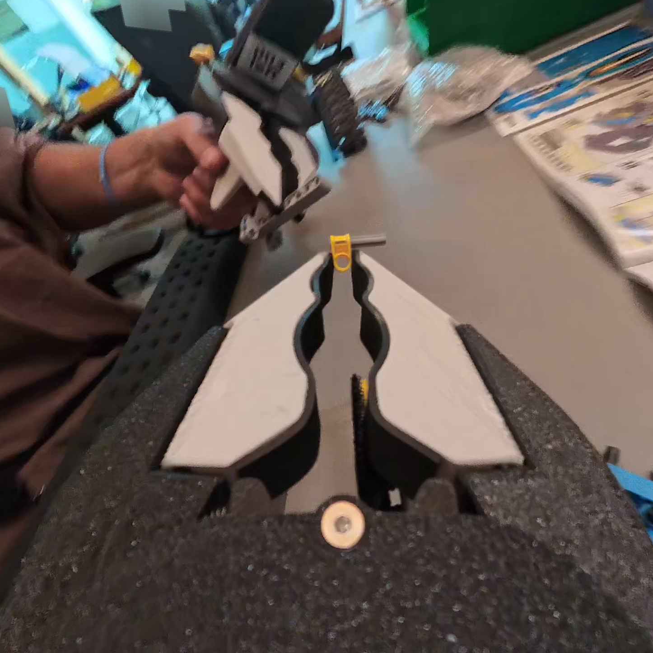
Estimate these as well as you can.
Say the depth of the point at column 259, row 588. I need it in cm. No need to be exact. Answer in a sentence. Looking through the camera, the point at column 259, row 588 is about 5cm away.
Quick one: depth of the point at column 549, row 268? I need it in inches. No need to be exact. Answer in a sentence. Seen from the camera, the point at column 549, row 268 lies at a depth of 9in.
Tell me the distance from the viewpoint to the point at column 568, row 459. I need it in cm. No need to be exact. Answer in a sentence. In this image, the depth of the point at column 568, row 459 is roughly 6cm.
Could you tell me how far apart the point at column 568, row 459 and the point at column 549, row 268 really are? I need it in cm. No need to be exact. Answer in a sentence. A straight line from the point at column 568, row 459 to the point at column 549, row 268 would be 19cm long.
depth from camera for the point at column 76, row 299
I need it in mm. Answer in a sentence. In this image, the depth of the point at column 76, row 299 is roughly 377mm.
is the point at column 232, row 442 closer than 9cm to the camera Yes
